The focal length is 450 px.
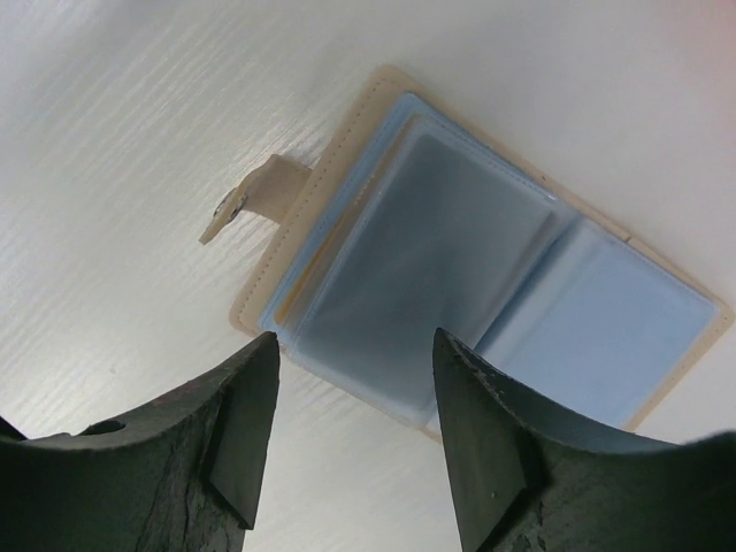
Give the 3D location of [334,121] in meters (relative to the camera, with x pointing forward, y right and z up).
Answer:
(0.147, -0.011, 0.052)

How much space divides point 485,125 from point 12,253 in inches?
6.76

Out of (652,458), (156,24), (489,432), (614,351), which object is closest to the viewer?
(652,458)

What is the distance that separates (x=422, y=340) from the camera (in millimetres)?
162

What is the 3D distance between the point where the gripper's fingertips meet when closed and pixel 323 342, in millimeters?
19

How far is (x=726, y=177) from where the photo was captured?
0.152m

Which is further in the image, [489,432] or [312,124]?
[312,124]

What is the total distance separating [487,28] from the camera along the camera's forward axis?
139mm

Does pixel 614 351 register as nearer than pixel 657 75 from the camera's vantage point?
No

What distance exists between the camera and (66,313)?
0.166 metres

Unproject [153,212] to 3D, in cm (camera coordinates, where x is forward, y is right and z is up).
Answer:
(15.5, -7.4, 2.3)

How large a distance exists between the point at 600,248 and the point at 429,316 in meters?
0.065

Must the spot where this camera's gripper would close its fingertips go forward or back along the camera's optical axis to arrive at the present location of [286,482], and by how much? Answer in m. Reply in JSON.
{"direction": "forward", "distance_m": 0.039}

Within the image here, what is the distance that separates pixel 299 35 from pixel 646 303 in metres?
0.152

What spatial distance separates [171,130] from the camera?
5.80 inches

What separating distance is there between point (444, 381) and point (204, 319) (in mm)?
92

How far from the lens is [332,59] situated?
0.464 feet

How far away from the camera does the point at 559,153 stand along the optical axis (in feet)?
0.492

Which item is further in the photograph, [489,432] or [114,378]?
[114,378]

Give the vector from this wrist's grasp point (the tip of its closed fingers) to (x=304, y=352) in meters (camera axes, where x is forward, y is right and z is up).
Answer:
(0.016, -0.020, -0.006)

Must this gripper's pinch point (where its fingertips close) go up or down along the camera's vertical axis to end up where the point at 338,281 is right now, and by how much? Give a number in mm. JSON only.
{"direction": "up", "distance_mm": 20}

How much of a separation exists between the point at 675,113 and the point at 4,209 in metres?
0.230

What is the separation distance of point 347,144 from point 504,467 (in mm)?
107

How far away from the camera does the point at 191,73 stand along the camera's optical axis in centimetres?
14.3

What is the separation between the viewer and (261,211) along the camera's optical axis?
0.153m

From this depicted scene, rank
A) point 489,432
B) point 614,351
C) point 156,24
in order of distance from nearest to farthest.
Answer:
point 489,432
point 156,24
point 614,351

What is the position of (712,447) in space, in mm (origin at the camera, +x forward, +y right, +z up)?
(36, 28, -14)
